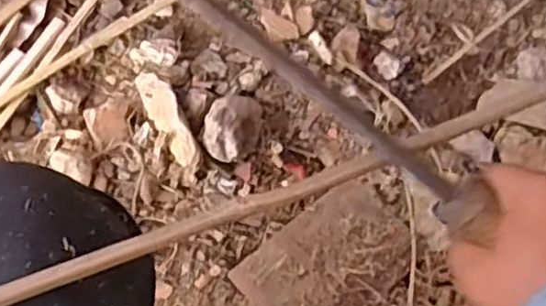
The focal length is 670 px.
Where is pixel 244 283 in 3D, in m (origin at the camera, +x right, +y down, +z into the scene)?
(-0.033, 0.146, 0.767)

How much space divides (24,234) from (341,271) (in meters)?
0.456

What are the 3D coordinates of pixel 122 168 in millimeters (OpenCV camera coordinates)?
(-182, 19, 800)

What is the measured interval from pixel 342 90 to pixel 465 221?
0.518 metres

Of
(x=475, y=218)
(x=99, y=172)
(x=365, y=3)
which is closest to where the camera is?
(x=475, y=218)

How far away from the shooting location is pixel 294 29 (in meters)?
0.926

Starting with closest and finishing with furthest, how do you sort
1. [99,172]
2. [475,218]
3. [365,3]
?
1. [475,218]
2. [99,172]
3. [365,3]

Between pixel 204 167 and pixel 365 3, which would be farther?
pixel 365 3

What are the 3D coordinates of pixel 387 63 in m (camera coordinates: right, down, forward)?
(0.150, -0.120, 0.928)

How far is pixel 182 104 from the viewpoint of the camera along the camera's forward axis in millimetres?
842

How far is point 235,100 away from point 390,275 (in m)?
0.269

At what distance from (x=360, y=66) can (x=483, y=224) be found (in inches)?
22.02

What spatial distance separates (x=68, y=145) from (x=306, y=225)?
30.3 centimetres

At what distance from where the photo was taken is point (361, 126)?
0.398 metres

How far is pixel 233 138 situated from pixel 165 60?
0.153m

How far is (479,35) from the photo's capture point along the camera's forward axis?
95.9 centimetres

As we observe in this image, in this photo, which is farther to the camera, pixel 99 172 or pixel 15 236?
pixel 99 172

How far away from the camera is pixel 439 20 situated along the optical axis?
3.202ft

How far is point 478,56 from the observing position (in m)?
0.954

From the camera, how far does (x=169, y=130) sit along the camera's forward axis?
815 mm

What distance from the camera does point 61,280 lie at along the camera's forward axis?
0.368 m

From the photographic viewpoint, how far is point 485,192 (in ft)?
1.250
